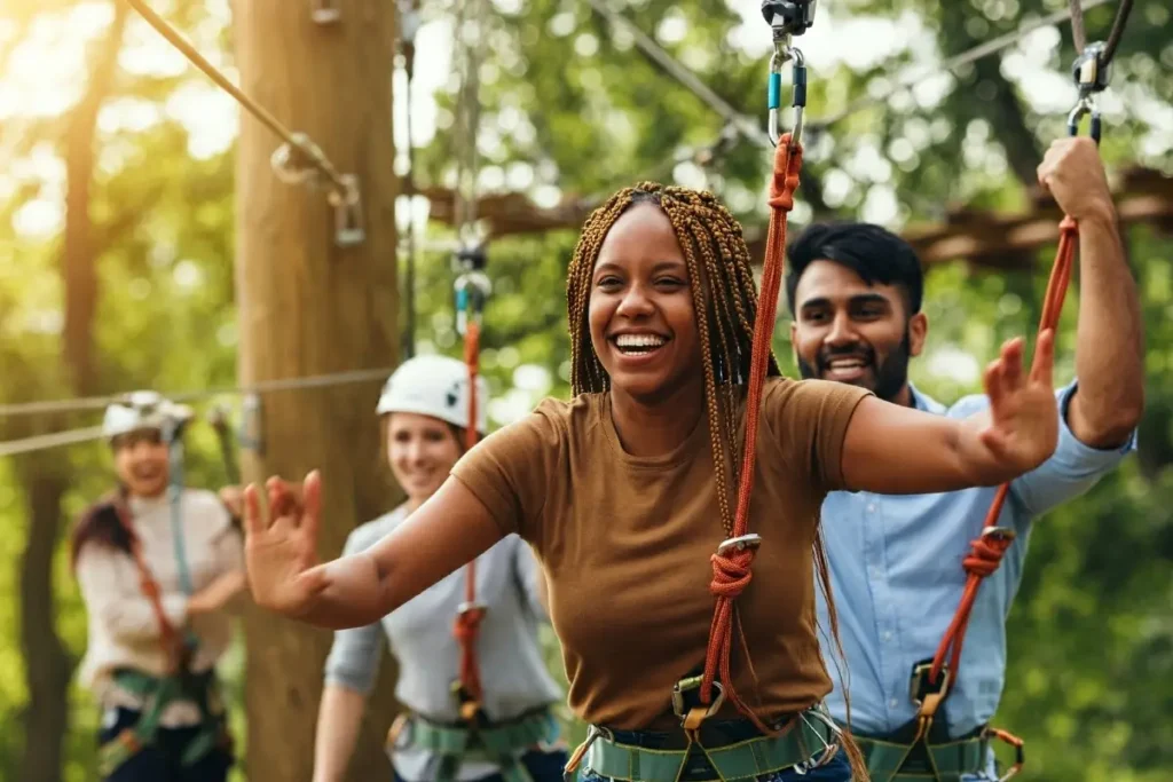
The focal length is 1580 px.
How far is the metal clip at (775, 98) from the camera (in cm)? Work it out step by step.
Endpoints: (779, 41), (778, 143)
Physical size ≈ 14.8 cm
Apparent size = √((779 - 778)² + (143 - 41)²) = 102 px
Depth = focal length · physical size / apparent size = 1580 · 14.8 / 102 = 229.3 cm
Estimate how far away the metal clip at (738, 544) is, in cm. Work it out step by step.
Endpoints: (718, 546), (761, 541)
Physical size ≈ 5.9 cm
Apparent size = √((761 - 718)² + (546 - 541)²) = 43 px
Depth = focal length · physical size / apparent size = 1580 · 5.9 / 43 = 216.8 cm
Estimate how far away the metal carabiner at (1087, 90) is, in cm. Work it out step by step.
Endpoints: (1101, 41), (1092, 140)
Physical size ≈ 16.5 cm
Apparent size = √((1101 - 1092)² + (140 - 41)²) = 99 px
Depth = focal length · physical size / apparent size = 1580 · 16.5 / 99 = 263.3 cm
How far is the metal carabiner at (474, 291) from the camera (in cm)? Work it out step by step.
Endpoints: (465, 245), (465, 334)
Physical size ≈ 23.6 cm
Apparent size = 334 - 245 = 89 px
Depth = focal length · physical size / apparent size = 1580 · 23.6 / 89 = 419.0 cm
